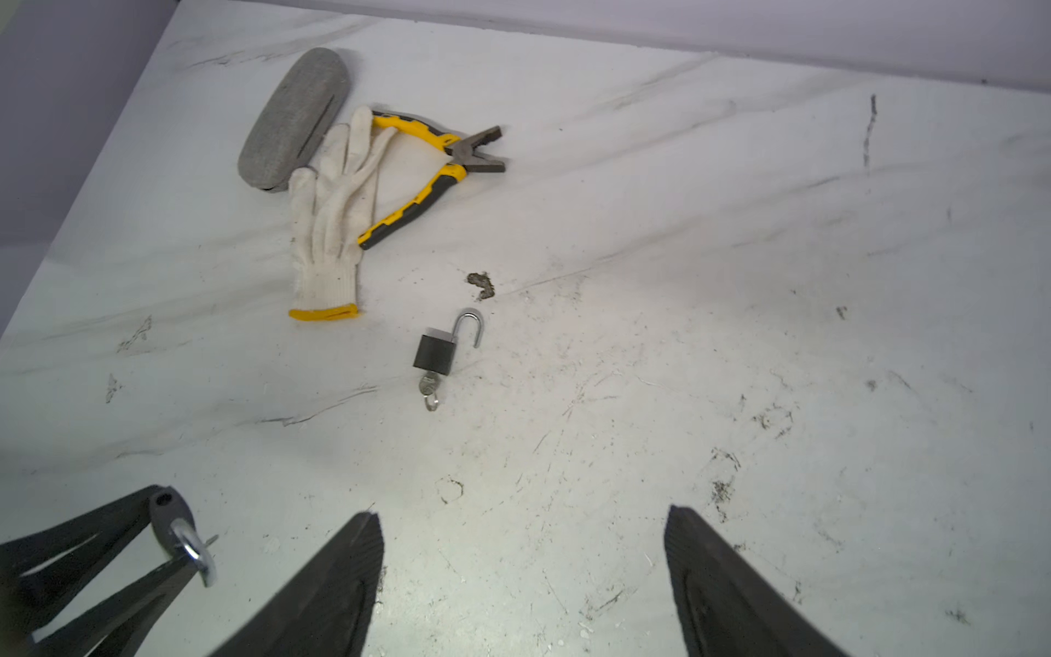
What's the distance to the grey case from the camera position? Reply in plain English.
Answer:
Depth: 38.1 centimeters.
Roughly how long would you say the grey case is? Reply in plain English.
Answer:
My estimate is 15.9 centimeters.
